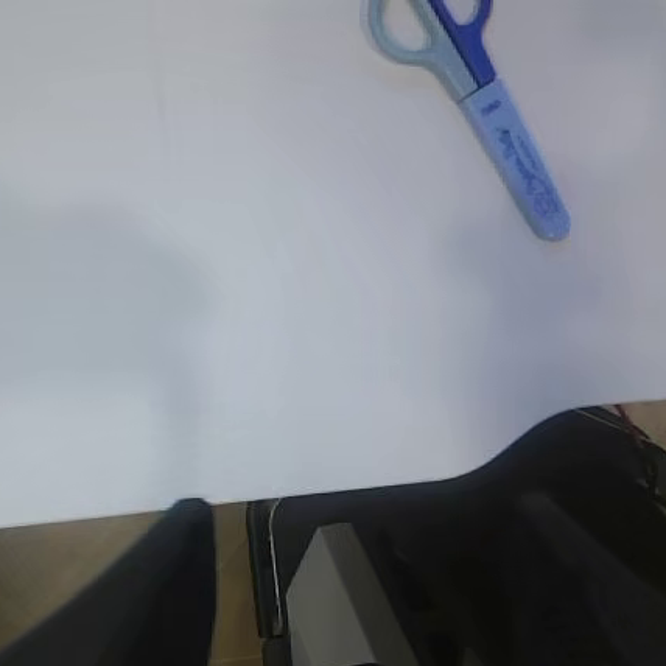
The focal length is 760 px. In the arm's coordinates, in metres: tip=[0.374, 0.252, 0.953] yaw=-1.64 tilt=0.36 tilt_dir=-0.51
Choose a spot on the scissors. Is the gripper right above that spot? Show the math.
Scissors: pixel (456, 55)
Going straight down, the gripper lands at: (281, 407)
Error right in the image ≈ 0.068 m
Error up in the image ≈ 0.139 m
Image right, in the arm's axes = (cos(yaw), sin(yaw)) = (cos(-1.64), sin(-1.64)) = (-0.069, -0.998)
Image up, in the arm's axes = (-sin(yaw), cos(yaw)) = (0.998, -0.069)
Move = error right * image right + error up * image up = 0.068 * (-0.069, -0.998) + 0.139 * (0.998, -0.069) = (0.134, -0.077) m
New position = tip + move = (0.374, 0.252) + (0.134, -0.077) = (0.508, 0.175) m
Distance to move = sqrt(0.134^2 + (-0.077)^2) = 0.155 m
Lined up (within 0.02 m)? 0.155 >= 0.02, so no
